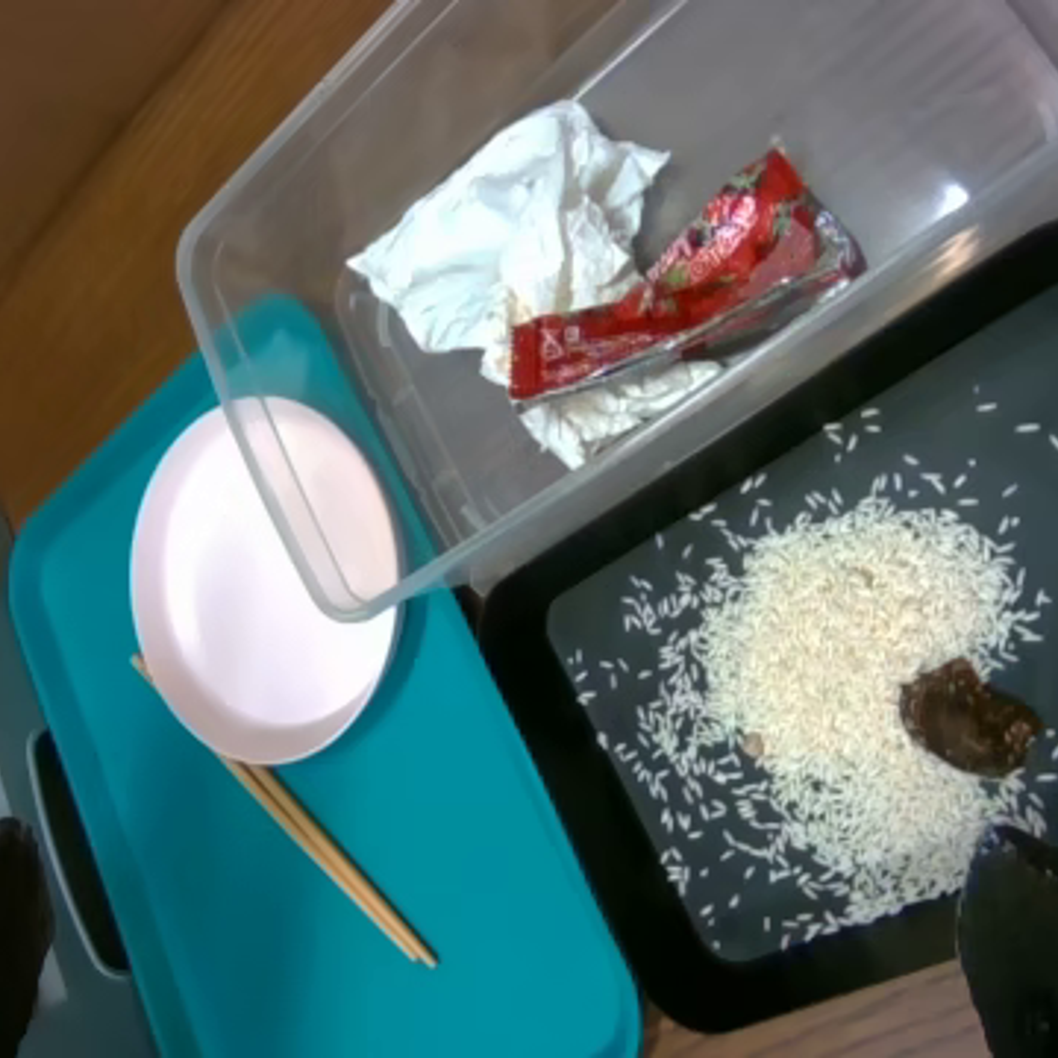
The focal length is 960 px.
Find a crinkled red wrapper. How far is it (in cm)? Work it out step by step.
Pixel: (765, 245)
Opposite edges: (545, 399), (821, 208)
Span in the image = √((821 - 545)² + (399 - 208)²) = 336 px
True span ≈ 12.1 cm
Distance = focal length × true span / span in the image = 960 × 12.1 / 336 = 34.6 cm
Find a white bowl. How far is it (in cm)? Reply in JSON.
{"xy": [263, 671], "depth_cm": 50.6}
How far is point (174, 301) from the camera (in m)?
0.550
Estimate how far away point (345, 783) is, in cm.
47.9
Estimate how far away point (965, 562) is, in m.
0.331
